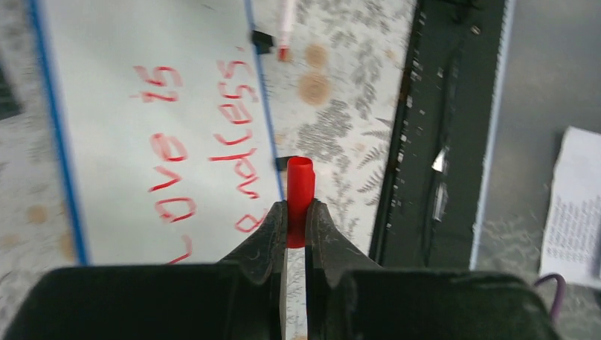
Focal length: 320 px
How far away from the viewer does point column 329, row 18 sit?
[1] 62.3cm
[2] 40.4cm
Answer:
[2]
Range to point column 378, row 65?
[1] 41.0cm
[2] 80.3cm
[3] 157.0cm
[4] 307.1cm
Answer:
[1]
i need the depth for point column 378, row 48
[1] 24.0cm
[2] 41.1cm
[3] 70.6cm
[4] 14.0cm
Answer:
[2]
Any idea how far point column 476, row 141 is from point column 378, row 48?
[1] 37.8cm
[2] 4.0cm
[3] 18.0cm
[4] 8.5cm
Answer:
[3]
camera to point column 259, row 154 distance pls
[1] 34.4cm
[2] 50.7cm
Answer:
[1]
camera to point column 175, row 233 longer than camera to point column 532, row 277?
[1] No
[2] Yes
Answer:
[1]
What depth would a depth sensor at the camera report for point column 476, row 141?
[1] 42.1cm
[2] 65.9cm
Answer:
[1]
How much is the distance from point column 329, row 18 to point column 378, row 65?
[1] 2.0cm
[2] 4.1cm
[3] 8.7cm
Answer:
[3]
